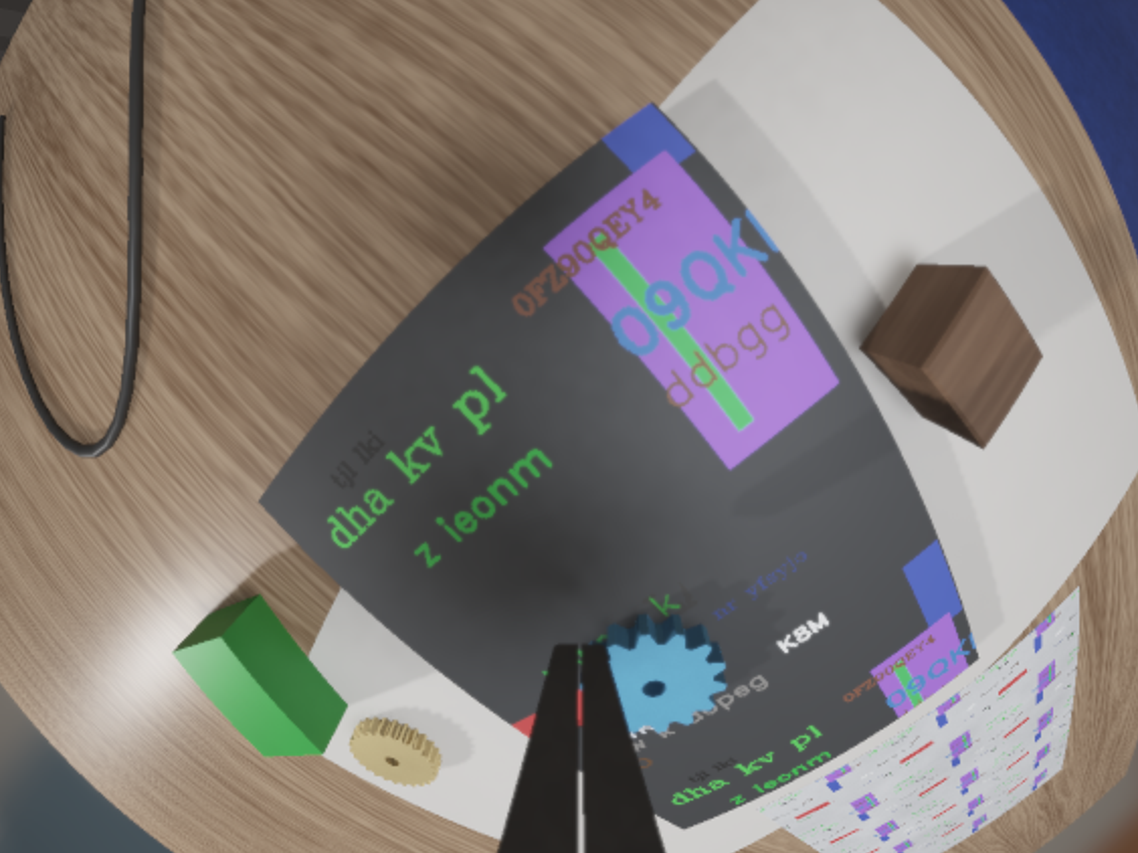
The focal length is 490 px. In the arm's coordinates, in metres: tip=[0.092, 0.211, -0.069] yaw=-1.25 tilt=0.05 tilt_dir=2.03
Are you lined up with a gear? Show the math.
Gear: at (668, 664)
Spot straight below the gripper: (582, 597)
Gap right in the picture ≈ 0.027 m
Gap up in the picture ≈ -0.018 m
Picture right, in the arm's axes = (cos(yaw), sin(yaw)) = (cos(-1.25), sin(-1.25)) = (0.315, -0.949)
Picture up, in the arm's axes = (-sin(yaw), cos(yaw)) = (0.949, 0.315)
Move = gap right · picture right + gap up · picture up = 0.027 · (0.315, -0.949) + (-0.018) · (0.949, 0.315) = (-0.009, -0.031) m
New position = tip + move = (0.092, 0.211) + (-0.009, -0.031) = (0.083, 0.180) m
Distance to move = √((-0.009)² + (-0.031)²) = 0.032 m
Lined up (within 0.02 m)? 0.032 ≥ 0.02, so no
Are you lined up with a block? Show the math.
Block: at (261, 680)
Spot straight below the gripper: (582, 597)
Gap right in the picture ≈ -0.120 m
Gap up in the picture ≈ -0.038 m
Picture right, in the arm's axes = (cos(yaw), sin(yaw)) = (cos(-1.25), sin(-1.25)) = (0.315, -0.949)
Picture up, in the arm's axes = (-sin(yaw), cos(yaw)) = (0.949, 0.315)
Move = gap right · picture right + gap up · picture up = -0.120 · (0.315, -0.949) + (-0.038) · (0.949, 0.315) = (-0.074, 0.102) m
New position = tip + move = (0.092, 0.211) + (-0.074, 0.102) = (0.018, 0.313) m
Distance to move = √((-0.074)² + 0.102²) = 0.126 m
Lined up (within 0.02 m)? 0.126 ≥ 0.02, so no
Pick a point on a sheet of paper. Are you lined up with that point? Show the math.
Sheet of paper: at (946, 763)
Spot straight below the gripper: (582, 597)
Gap right in the picture ≈ 0.220 m
Gap up in the picture ≈ -0.151 m
Picture right, in the arm's axes = (cos(yaw), sin(yaw)) = (cos(-1.25), sin(-1.25)) = (0.315, -0.949)
Picture up, in the arm's axes = (-sin(yaw), cos(yaw)) = (0.949, 0.315)
Move = gap right · picture right + gap up · picture up = 0.220 · (0.315, -0.949) + (-0.151) · (0.949, 0.315) = (-0.074, -0.256) m
New position = tip + move = (0.092, 0.211) + (-0.074, -0.256) = (0.018, -0.045) m
Distance to move = √((-0.074)² + (-0.256)²) = 0.266 m
Lined up (within 0.02 m)? 0.266 ≥ 0.02, so no
